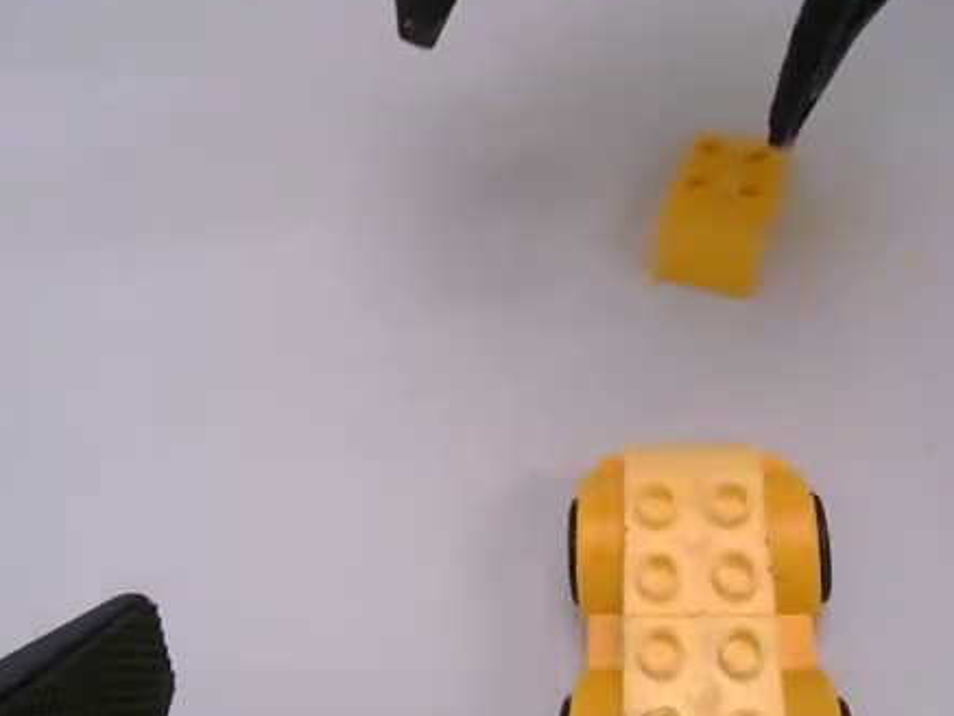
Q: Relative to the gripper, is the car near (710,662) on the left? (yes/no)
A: no
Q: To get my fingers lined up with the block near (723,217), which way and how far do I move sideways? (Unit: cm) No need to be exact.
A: right by 5 cm
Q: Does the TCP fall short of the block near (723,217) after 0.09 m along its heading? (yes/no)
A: yes
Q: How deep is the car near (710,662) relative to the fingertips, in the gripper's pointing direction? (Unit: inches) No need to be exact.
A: 2 in
